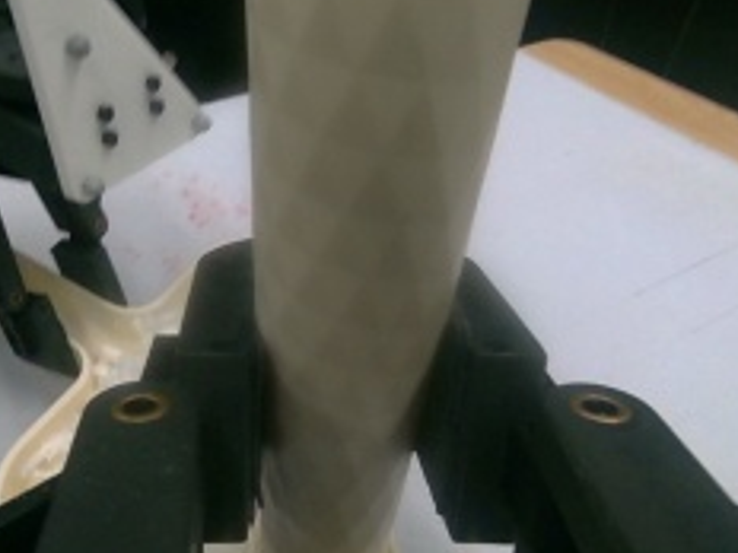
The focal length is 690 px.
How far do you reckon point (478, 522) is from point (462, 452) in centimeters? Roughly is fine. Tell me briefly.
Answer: Around 1 cm.
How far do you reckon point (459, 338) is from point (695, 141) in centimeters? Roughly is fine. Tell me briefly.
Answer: Around 44 cm.
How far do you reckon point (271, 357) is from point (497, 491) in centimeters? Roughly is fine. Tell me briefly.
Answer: Around 3 cm.
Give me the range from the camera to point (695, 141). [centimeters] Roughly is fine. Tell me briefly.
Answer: That's 47 cm.
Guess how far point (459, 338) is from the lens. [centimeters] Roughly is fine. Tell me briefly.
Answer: 8 cm or so.
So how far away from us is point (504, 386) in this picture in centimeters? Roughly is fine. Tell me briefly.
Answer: 8 cm.
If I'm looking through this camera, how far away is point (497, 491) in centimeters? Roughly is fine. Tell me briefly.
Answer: Roughly 8 cm.
